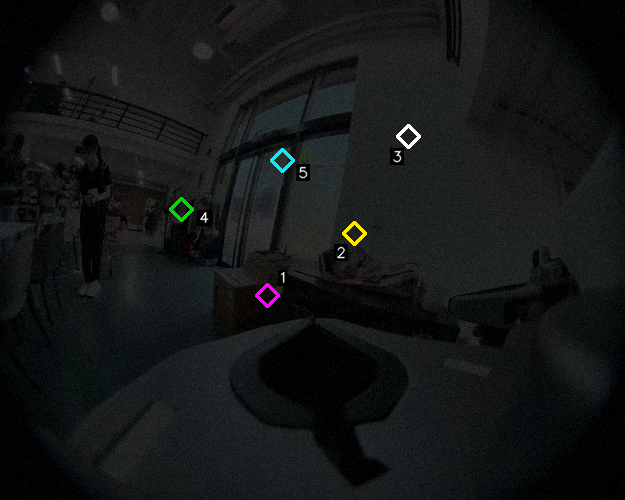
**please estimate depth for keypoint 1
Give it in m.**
From where the picture was taken, keypoint 1 is about 1.44 m away.

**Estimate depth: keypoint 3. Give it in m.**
Along the camera's viewing axis, keypoint 3 is 1.01 m out.

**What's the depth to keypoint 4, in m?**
Relative to the camera, keypoint 4 sits at a depth of 3.22 m.

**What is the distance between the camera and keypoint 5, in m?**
The range from the camera to keypoint 5 is 2.19 m.

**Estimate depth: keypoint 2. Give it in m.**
Looking through the camera, keypoint 2 is about 1.28 m away.

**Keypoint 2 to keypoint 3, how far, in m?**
The real-world distance between keypoint 2 and keypoint 3 is approximately 1.08 m.

